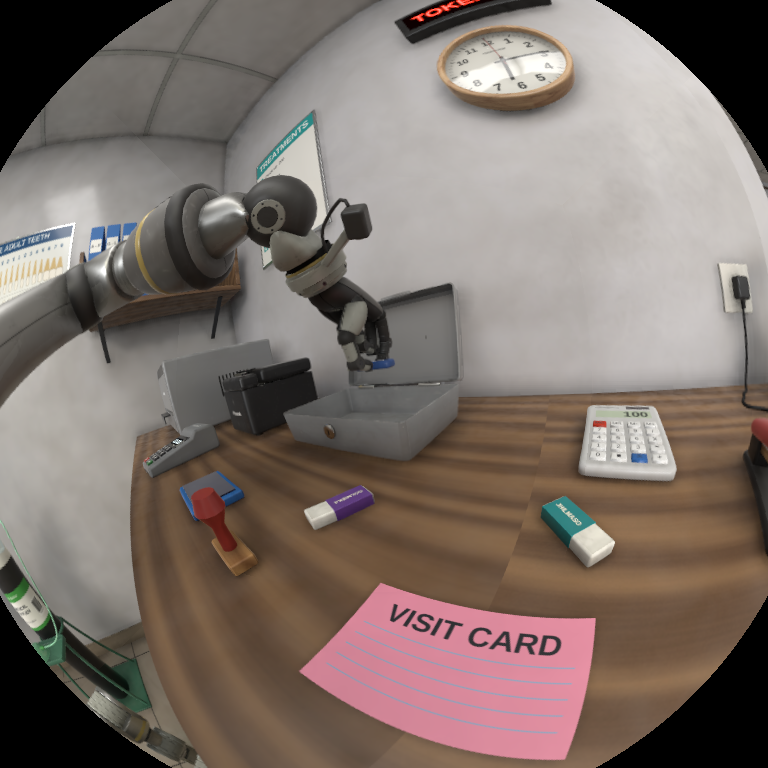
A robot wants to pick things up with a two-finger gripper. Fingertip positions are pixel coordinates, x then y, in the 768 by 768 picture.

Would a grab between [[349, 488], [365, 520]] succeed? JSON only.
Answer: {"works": true}

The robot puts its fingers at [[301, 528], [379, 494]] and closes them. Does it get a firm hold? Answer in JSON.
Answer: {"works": true}

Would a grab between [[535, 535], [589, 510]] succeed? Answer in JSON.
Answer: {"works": true}

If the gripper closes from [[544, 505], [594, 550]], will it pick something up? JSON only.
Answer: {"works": false, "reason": "finger_hits_object"}

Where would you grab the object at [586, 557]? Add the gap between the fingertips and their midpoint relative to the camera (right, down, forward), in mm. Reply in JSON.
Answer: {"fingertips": [[548, 546], [597, 520]], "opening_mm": 44, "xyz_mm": [126, 99, 123]}

